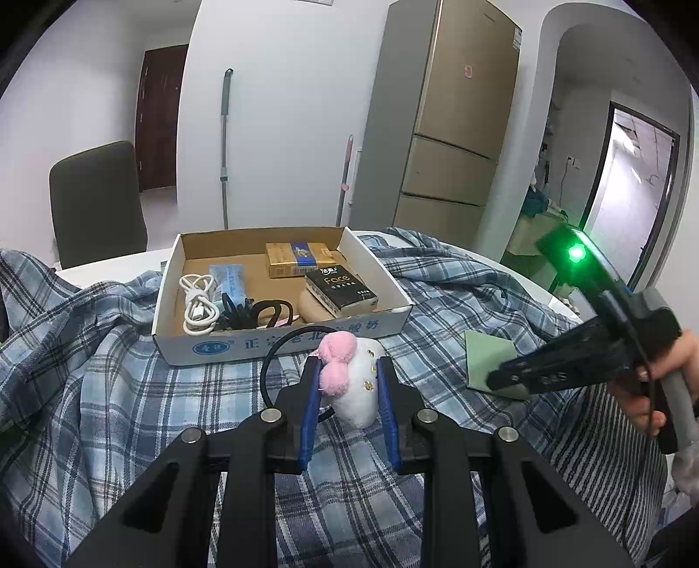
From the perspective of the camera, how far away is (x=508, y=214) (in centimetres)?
141.3

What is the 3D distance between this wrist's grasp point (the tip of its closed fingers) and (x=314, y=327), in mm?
89

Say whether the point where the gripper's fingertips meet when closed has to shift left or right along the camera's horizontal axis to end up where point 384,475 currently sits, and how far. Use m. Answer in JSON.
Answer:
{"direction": "right", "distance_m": 0.025}

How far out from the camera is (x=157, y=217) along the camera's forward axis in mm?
2241

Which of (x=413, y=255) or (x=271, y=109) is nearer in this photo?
(x=413, y=255)

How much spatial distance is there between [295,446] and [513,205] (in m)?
1.77

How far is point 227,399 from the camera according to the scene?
0.18 meters

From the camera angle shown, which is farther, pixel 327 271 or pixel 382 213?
pixel 382 213

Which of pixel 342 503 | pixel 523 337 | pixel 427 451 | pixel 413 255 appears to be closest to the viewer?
pixel 427 451

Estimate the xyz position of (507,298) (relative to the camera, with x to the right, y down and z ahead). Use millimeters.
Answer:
(245, 5, 363)

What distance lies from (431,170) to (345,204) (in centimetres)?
61.0

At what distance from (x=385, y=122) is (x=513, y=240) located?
1.21 meters

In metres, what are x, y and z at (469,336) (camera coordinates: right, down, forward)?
(0.142, 0.049, 0.291)

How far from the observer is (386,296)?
304 mm

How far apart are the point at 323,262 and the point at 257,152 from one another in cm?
109.2

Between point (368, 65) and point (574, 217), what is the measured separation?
6.814 feet

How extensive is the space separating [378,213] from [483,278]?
933 millimetres

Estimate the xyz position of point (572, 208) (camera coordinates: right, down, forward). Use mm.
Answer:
(1989, -770, 1685)

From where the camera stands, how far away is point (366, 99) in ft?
3.69

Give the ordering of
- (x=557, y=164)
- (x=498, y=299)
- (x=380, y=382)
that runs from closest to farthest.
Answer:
(x=380, y=382) < (x=498, y=299) < (x=557, y=164)

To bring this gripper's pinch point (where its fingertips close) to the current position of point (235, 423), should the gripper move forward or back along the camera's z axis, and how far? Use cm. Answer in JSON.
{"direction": "forward", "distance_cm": 3.8}

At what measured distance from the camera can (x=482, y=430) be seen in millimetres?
190

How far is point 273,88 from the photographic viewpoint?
3.102 ft

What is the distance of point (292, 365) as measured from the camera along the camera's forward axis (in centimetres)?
22.4

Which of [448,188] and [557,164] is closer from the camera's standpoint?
[448,188]

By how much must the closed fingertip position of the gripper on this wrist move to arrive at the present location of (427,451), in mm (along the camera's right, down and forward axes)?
(22, 9, -67)

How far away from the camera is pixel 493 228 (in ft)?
4.71
